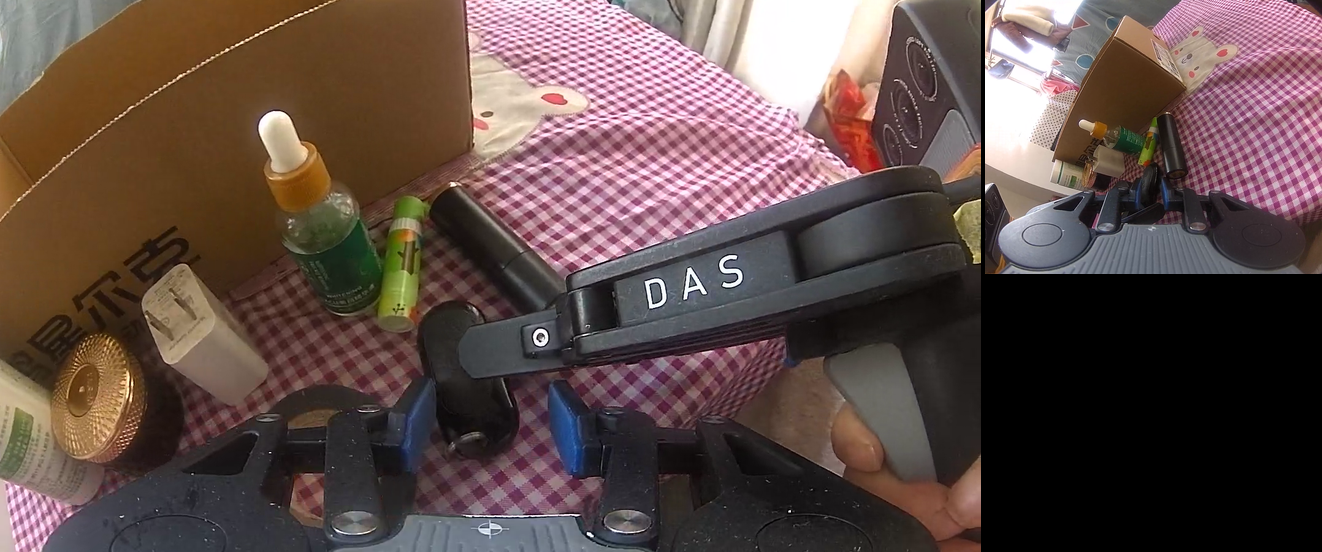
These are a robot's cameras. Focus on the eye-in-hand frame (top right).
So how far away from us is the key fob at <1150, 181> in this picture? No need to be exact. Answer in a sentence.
From the lens, the key fob at <1150, 181> is about 14 cm away.
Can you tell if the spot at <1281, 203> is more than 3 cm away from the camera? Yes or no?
yes
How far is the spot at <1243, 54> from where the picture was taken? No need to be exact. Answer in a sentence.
The camera is separated from the spot at <1243, 54> by 13 cm.
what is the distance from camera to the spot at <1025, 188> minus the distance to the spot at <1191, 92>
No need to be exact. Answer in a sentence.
Compared with the spot at <1191, 92>, the spot at <1025, 188> is farther from the lens by 64 cm.
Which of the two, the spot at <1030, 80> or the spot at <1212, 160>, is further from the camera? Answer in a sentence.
Of the spot at <1030, 80> and the spot at <1212, 160>, the one farther from the camera is the spot at <1030, 80>.
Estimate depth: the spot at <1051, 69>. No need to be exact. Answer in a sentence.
From where the picture was taken, the spot at <1051, 69> is about 144 cm away.
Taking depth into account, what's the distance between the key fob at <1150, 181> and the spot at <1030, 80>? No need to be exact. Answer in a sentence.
distance from the key fob at <1150, 181> to the spot at <1030, 80> is roughly 240 cm
